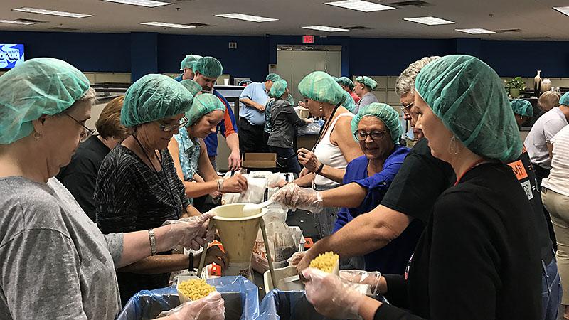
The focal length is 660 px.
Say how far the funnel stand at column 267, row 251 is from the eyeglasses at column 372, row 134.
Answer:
0.85 meters
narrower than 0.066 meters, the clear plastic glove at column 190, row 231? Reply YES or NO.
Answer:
NO
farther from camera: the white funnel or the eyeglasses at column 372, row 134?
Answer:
The eyeglasses
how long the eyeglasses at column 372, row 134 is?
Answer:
0.14 meters
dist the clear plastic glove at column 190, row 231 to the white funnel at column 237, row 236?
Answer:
0.24 meters
